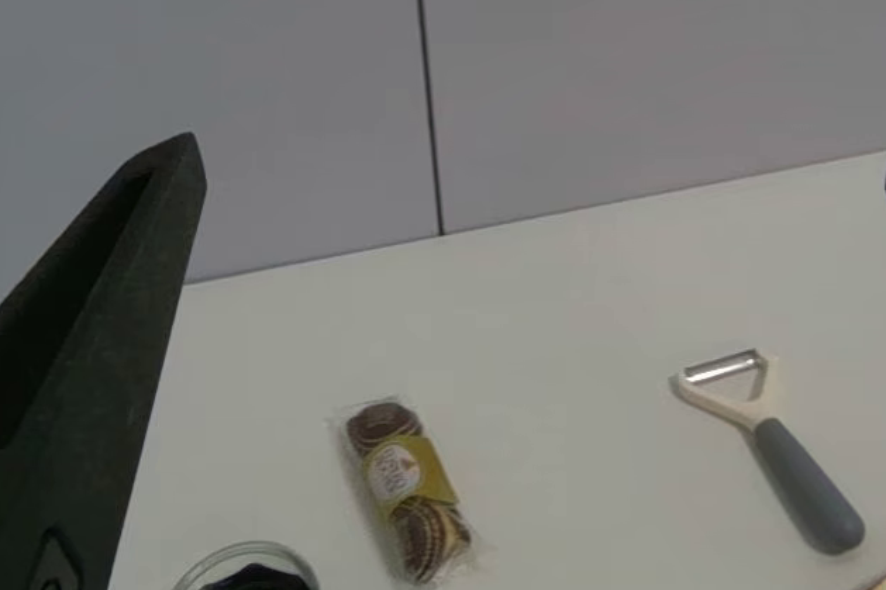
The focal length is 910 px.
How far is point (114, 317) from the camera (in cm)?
8.7
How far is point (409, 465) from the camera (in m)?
0.505
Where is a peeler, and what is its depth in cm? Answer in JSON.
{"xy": [830, 523], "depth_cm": 48.3}
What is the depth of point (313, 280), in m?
0.676
